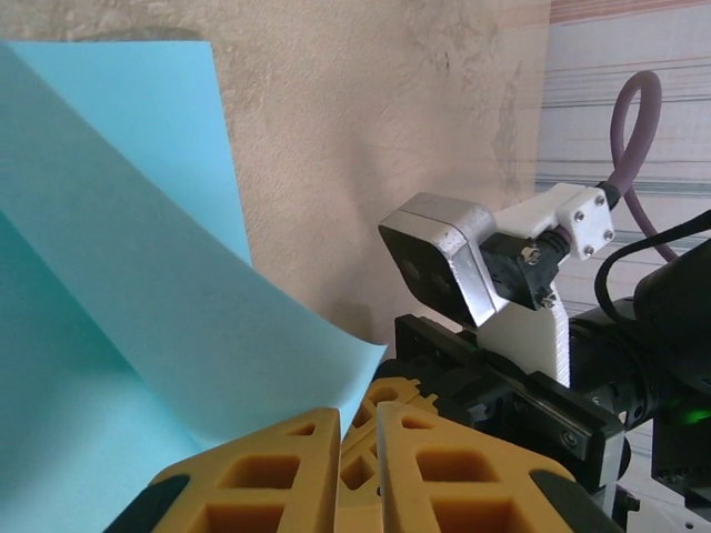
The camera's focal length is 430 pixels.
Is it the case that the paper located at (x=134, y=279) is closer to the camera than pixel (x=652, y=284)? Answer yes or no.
yes
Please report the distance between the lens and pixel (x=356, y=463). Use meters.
roughly 0.144 meters
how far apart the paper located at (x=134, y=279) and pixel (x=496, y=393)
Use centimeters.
roughly 12.2 centimeters
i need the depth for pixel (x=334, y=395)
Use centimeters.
roughly 9.3 centimeters
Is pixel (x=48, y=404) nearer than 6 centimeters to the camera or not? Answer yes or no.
no
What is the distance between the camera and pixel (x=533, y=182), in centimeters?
roughly 57.9 centimeters
